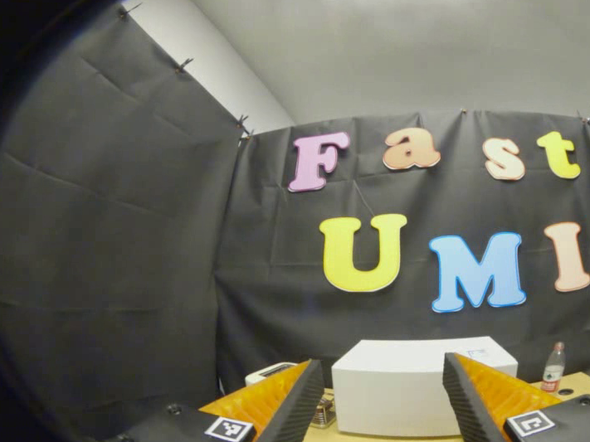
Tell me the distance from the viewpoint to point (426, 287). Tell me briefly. Roughly 0.850 meters.
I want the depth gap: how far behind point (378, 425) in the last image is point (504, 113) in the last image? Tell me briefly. Something like 0.495 meters.
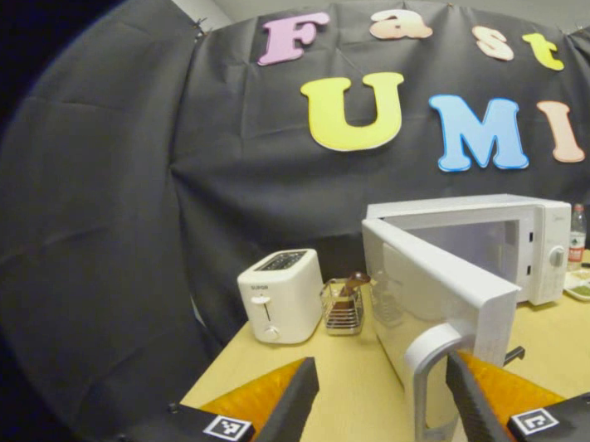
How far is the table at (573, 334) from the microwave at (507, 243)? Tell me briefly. Looks like 0.282 meters.
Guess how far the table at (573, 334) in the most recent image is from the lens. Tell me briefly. It's 0.241 meters away.
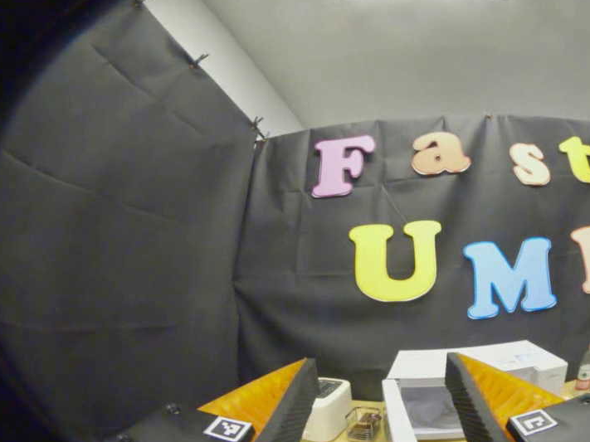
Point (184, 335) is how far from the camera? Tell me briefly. About 0.809 meters from the camera.
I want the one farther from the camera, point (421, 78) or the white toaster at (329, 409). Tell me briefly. The more distant is point (421, 78).
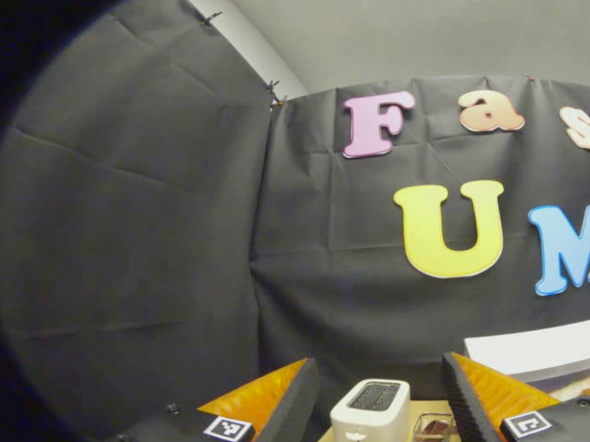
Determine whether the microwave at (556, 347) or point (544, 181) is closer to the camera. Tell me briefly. The nearer one is the microwave at (556, 347).
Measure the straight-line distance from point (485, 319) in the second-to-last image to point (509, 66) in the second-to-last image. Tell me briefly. Approximately 2.498 meters.
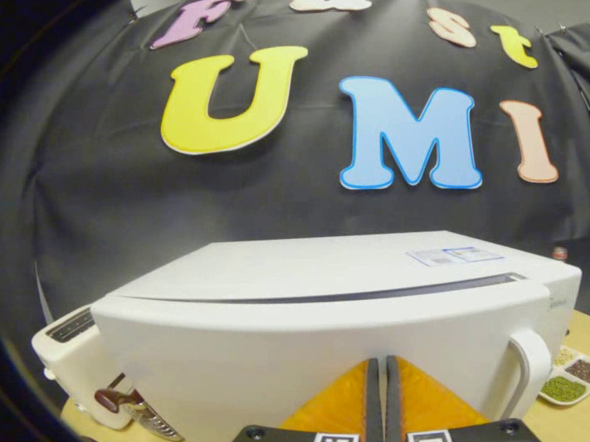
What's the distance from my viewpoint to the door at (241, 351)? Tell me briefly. 0.140 meters from the camera.
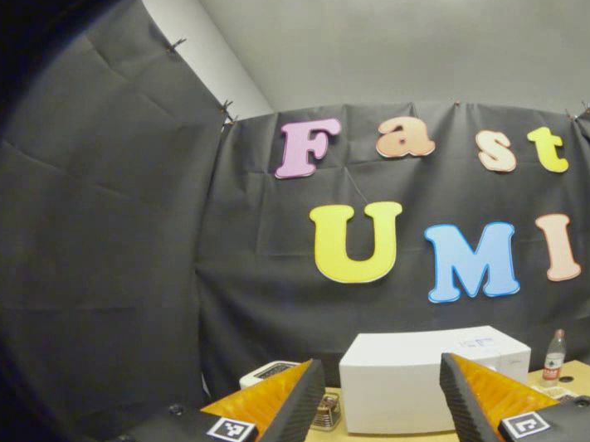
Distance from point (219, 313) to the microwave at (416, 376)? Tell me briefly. It's about 0.805 meters.
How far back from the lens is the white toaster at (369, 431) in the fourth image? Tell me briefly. That's 0.329 meters.
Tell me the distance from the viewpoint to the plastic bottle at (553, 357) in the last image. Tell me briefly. About 0.395 meters from the camera.
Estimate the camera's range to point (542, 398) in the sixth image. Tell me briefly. That's 0.044 meters.
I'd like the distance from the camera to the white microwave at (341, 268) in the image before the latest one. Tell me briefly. Estimated at 0.230 meters.
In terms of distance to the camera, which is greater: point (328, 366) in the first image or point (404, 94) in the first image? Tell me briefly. Point (404, 94) in the first image, it's more distant.
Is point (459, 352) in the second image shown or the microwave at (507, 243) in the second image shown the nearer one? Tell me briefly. That would be point (459, 352) in the second image shown.
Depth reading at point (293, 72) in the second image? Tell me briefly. Around 0.855 meters.
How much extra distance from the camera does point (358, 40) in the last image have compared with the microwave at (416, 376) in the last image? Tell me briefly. By about 1.465 meters.
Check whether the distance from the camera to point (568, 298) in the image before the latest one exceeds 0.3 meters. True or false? false
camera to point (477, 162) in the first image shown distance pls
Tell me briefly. Approximately 0.934 meters.
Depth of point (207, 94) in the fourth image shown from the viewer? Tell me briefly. Approximately 0.832 meters.
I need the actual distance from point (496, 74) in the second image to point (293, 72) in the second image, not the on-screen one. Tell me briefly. I'd say 0.789 meters.
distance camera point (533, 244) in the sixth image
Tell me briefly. 0.718 meters.
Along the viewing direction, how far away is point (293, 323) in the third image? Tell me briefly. Roughly 0.968 meters from the viewpoint.
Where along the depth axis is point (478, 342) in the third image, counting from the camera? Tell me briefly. Roughly 0.669 meters from the viewpoint.
